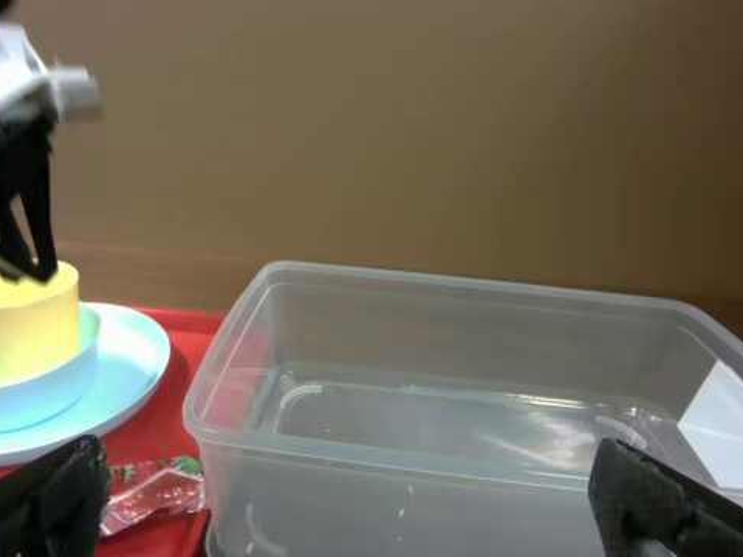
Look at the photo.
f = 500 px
The red tray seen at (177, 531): still ahead of the fingertips after they advance 20 cm in the direction they face?
no
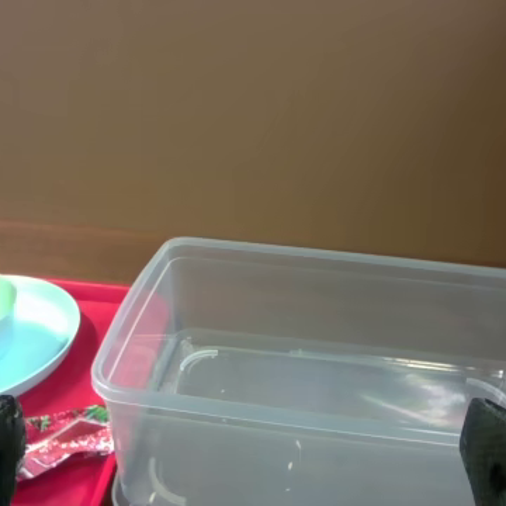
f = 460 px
The red tray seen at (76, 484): still ahead of the fingertips after they advance 18 cm in the direction they face?
no
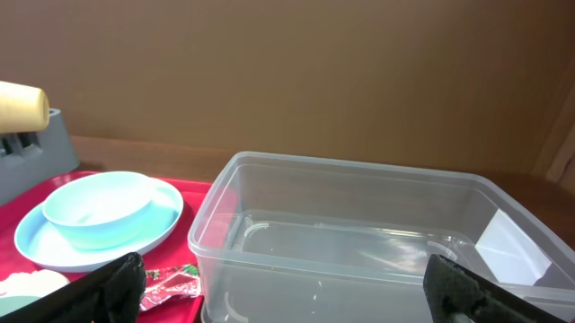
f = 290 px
The pale blue bowl seen at (96, 211): still ahead of the fingertips after they advance 40 cm in the direction they face?
no
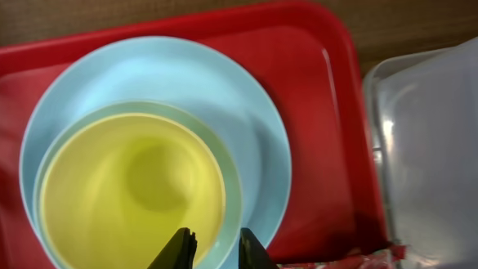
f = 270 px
The small yellow cup: still ahead of the fingertips after they advance 3 cm in the direction they face?
yes
